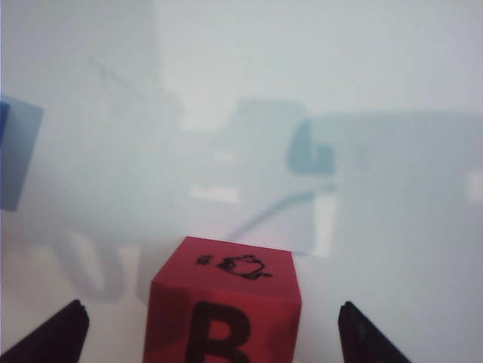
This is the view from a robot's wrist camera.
(1) what is distance of the red block at column 223, row 303 to the camera
(Unit: inches) Roughly is fine. Answer in JSON.
Solution: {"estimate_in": 4}
